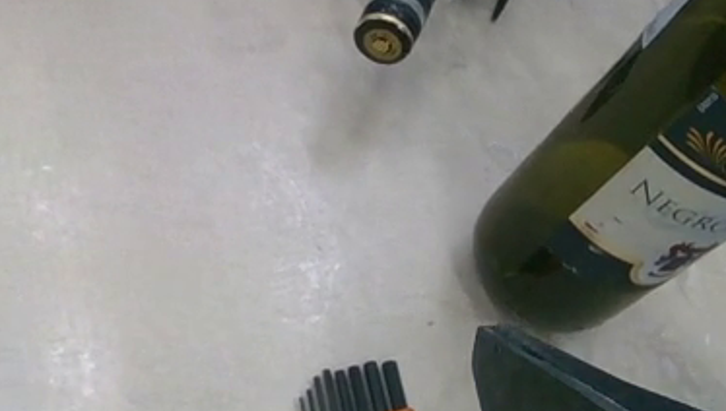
How far from the camera would you say point (191, 47) is?
A. 84 cm B. 44 cm
B
Point (160, 202) to point (136, 28), how far?
A. 22 cm B. 11 cm
B
am i right that point (678, 347) is further from camera than point (711, 136)
A. No B. Yes
B
Estimate the distance from the camera to point (189, 144).
A. 41 cm B. 66 cm
A
Please determine how far apart point (272, 210) and point (711, 136) are.
A. 20 cm B. 13 cm C. 30 cm D. 47 cm
A
What's the 3D distance point (191, 47) to point (189, 144)?
A. 6 cm B. 27 cm C. 13 cm D. 3 cm
A
Depth of point (272, 210) from the viewer?
A. 82 cm B. 40 cm
B
Could you estimate how far point (160, 202) is from the camera?
A. 168 cm B. 350 cm C. 81 cm D. 39 cm
D
